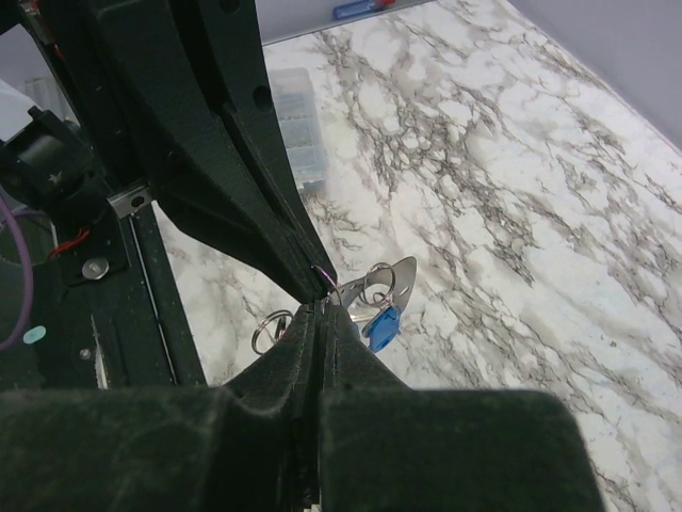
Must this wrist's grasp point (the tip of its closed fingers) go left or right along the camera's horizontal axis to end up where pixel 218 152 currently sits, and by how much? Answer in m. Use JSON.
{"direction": "left", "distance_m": 0.038}

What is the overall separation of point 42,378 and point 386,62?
639 millimetres

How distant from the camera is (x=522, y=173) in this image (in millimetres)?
573

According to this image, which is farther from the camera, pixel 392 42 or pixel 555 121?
pixel 392 42

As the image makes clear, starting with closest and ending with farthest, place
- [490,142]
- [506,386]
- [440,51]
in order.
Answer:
[506,386] → [490,142] → [440,51]

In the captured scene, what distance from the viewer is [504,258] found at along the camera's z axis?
19.99 inches

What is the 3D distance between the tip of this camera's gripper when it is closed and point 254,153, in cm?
6.5

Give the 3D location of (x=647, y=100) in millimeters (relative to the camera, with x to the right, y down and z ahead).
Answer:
(461, -240, 627)

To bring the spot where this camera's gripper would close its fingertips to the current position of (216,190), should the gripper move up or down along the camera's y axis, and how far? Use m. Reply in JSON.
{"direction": "up", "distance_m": 0.044}

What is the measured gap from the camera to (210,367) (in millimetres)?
440

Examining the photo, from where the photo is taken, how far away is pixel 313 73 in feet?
2.180

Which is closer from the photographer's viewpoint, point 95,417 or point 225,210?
point 95,417

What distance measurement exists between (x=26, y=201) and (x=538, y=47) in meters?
0.781

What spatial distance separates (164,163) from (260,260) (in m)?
0.054

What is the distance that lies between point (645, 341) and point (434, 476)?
54.7 cm

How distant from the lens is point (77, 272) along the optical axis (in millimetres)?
484

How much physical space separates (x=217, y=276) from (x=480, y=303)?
1.004 feet

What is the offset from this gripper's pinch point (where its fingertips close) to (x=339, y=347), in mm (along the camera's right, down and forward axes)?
(5, 1, -50)

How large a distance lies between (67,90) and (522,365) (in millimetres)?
451

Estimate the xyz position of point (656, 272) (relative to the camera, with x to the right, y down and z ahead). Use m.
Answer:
(0.381, 0.016, 0.502)

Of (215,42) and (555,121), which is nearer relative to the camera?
(215,42)

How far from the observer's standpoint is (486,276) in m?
0.495

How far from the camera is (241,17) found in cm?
13.7

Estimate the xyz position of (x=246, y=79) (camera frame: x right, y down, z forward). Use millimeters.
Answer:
(-34, -63, 147)

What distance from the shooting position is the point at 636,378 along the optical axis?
0.440m

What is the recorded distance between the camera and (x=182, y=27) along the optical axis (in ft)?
0.445

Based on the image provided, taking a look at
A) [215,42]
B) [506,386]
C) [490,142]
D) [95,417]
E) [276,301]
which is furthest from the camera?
[490,142]
